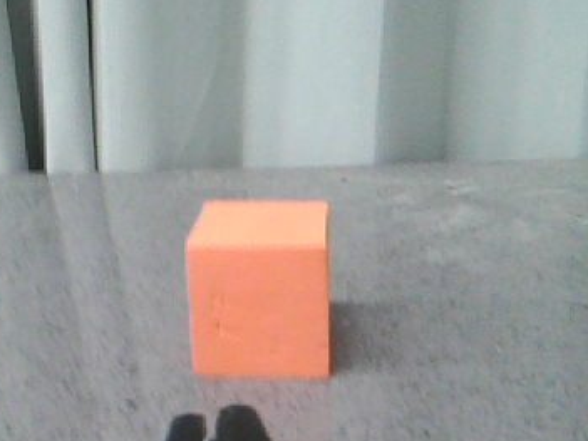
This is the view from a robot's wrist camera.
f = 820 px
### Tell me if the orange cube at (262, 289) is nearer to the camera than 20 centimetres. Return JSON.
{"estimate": false}

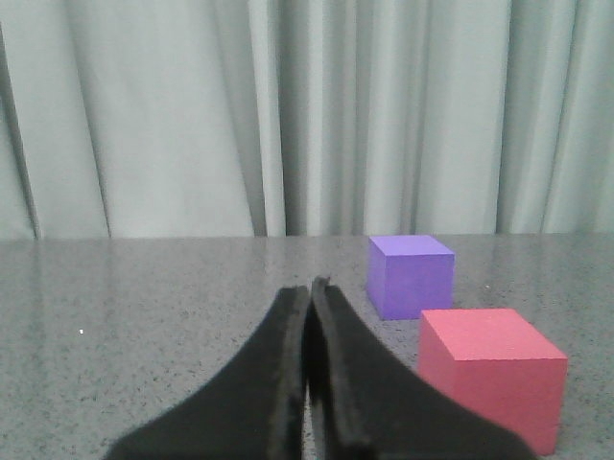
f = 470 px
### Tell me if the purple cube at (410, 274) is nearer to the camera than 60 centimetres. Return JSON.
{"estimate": true}

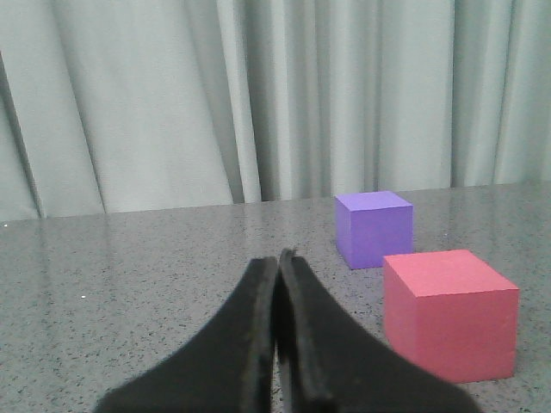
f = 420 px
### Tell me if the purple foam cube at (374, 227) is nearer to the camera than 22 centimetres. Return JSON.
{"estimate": false}

